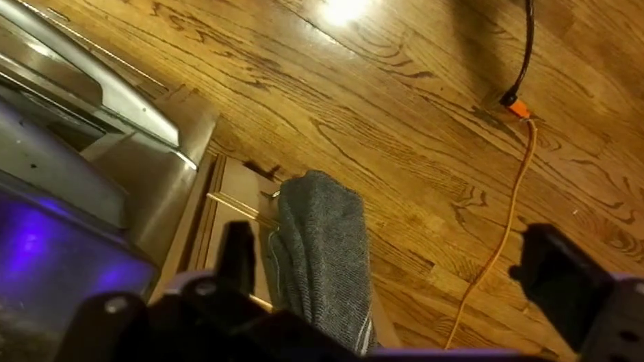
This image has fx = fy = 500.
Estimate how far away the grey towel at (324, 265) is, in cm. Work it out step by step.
Actual span ≈ 13.9 cm
Opposite edges: (266, 279), (370, 254)
Span in the image = √((370 − 266)² + (279 − 254)²) = 107 px
Distance from the camera = focal length × actual span / span in the image = 500 × 13.9 / 107 = 65.0 cm
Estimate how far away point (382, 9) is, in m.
1.157
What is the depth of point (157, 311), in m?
0.114
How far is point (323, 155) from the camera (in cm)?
125.5
